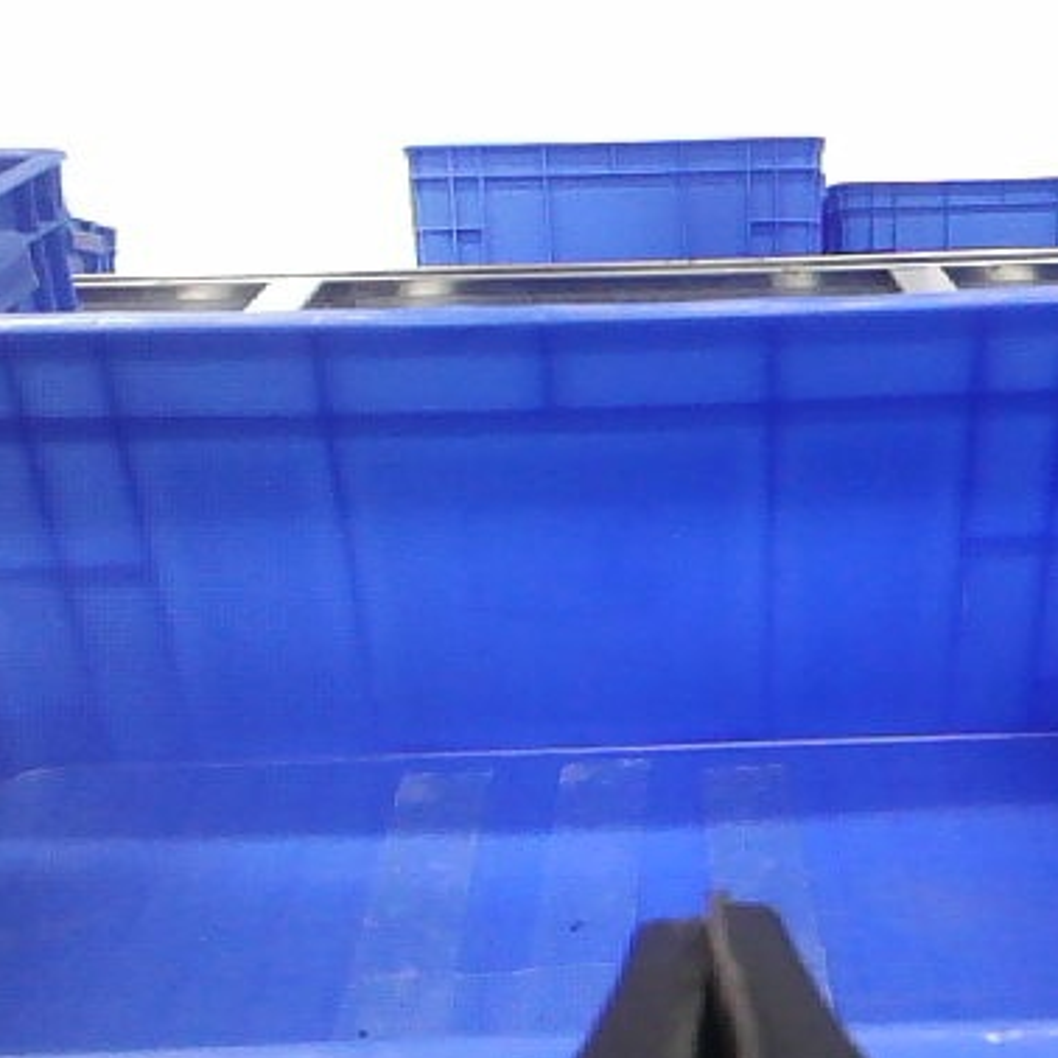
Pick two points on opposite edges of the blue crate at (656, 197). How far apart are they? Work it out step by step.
Real size ≈ 32.2 cm
Edge pixels: (414, 206), (822, 196)
Apparent size = √((822 − 414)² + (206 − 196)²) = 408 px
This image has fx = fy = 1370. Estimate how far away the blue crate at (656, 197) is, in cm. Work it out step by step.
Distance from the camera = focal length × real size ÷ apparent size = 1370 × 32.2 ÷ 408 = 108.1 cm
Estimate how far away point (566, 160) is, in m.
1.072
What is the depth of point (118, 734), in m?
0.460
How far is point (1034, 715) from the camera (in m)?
0.462
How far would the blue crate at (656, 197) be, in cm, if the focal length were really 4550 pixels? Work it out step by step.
Distance from the camera = focal length × real size ÷ apparent size = 4550 × 32.2 ÷ 408 = 359.1 cm
